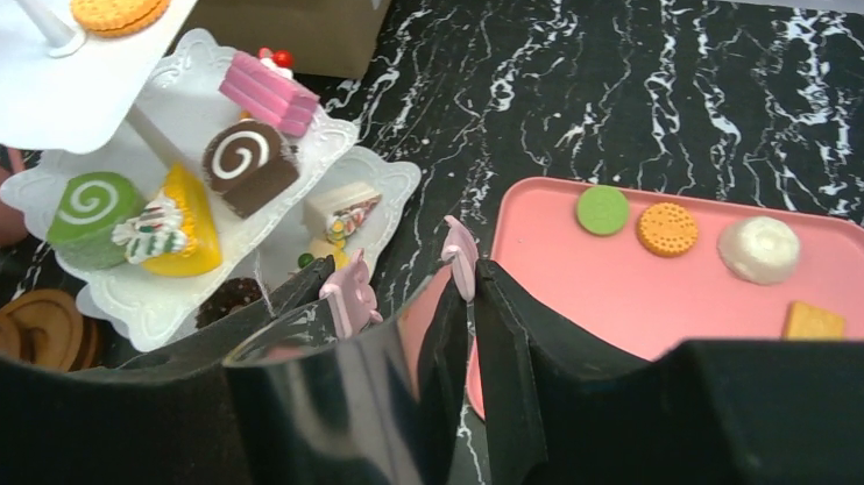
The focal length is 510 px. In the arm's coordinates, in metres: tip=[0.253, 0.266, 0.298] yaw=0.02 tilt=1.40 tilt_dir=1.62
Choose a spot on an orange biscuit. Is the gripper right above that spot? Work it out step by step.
Orange biscuit: at (665, 223)
Going straight down, the gripper lands at: (474, 412)
Gap right in the image ≈ 0.173 m
Gap up in the image ≈ 0.144 m
Image right, in the arm's axes = (cos(yaw), sin(yaw)) = (cos(0.02), sin(0.02)) = (1.000, 0.020)
Image up, in the arm's axes = (-sin(yaw), cos(yaw)) = (-0.020, 1.000)
Move = gap right × image right + gap up × image up = 0.173 × (1.000, 0.020) + 0.144 × (-0.020, 1.000) = (0.170, 0.147) m
Target = tip + move = (0.253, 0.266) + (0.170, 0.147) = (0.423, 0.413) m
Length of the move = √(0.170² + 0.147²) = 0.225 m
Lined up (within 0.02 m)? 0.225 ≥ 0.02, so no
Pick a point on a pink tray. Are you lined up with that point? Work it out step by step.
Pink tray: at (654, 301)
Going straight down, the gripper lands at: (474, 412)
Gap right in the image ≈ 0.152 m
Gap up in the image ≈ 0.079 m
Image right, in the arm's axes = (cos(yaw), sin(yaw)) = (cos(0.02), sin(0.02)) = (1.000, 0.020)
Image up, in the arm's axes = (-sin(yaw), cos(yaw)) = (-0.020, 1.000)
Move = gap right × image right + gap up × image up = 0.152 × (1.000, 0.020) + 0.079 × (-0.020, 1.000) = (0.150, 0.082) m
Target = tip + move = (0.253, 0.266) + (0.150, 0.082) = (0.403, 0.348) m
Length of the move = √(0.150² + 0.082²) = 0.171 m
Lined up (within 0.02 m)? 0.171 ≥ 0.02, so no
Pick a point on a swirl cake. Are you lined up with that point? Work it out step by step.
Swirl cake: at (247, 164)
Going straight down, the gripper lands at: (474, 412)
Gap right in the image ≈ -0.125 m
Gap up in the image ≈ 0.131 m
Image right, in the arm's axes = (cos(yaw), sin(yaw)) = (cos(0.02), sin(0.02)) = (1.000, 0.020)
Image up, in the arm's axes = (-sin(yaw), cos(yaw)) = (-0.020, 1.000)
Move = gap right × image right + gap up × image up = -0.125 × (1.000, 0.020) + 0.131 × (-0.020, 1.000) = (-0.128, 0.129) m
Target = tip + move = (0.253, 0.266) + (-0.128, 0.129) = (0.125, 0.395) m
Length of the move = √((-0.128)² + 0.129²) = 0.182 m
Lined up (within 0.02 m)? 0.182 ≥ 0.02, so no
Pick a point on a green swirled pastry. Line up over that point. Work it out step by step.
Green swirled pastry: at (103, 200)
Going straight down, the gripper lands at: (474, 412)
Gap right in the image ≈ -0.215 m
Gap up in the image ≈ 0.108 m
Image right, in the arm's axes = (cos(yaw), sin(yaw)) = (cos(0.02), sin(0.02)) = (1.000, 0.020)
Image up, in the arm's axes = (-sin(yaw), cos(yaw)) = (-0.020, 1.000)
Move = gap right × image right + gap up × image up = -0.215 × (1.000, 0.020) + 0.108 × (-0.020, 1.000) = (-0.217, 0.104) m
Target = tip + move = (0.253, 0.266) + (-0.217, 0.104) = (0.036, 0.370) m
Length of the move = √((-0.217)² + 0.104²) = 0.241 m
Lined up already (within 0.02 m)? 0.241 ≥ 0.02, so no
